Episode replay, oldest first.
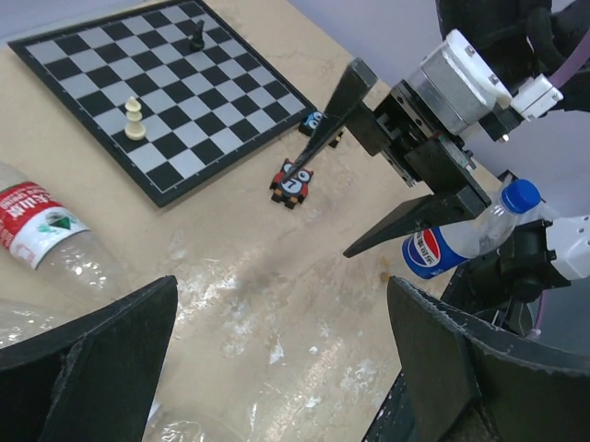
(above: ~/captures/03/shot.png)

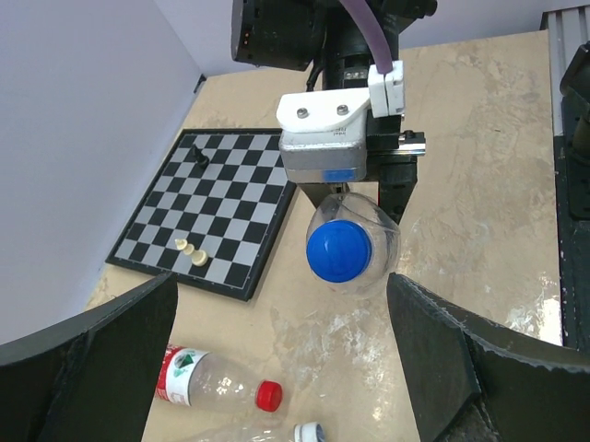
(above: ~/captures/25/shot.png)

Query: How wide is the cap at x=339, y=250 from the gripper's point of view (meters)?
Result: My estimate is 0.031 meters.
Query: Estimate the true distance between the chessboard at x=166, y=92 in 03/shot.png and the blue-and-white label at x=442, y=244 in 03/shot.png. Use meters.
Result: approx 0.434 meters
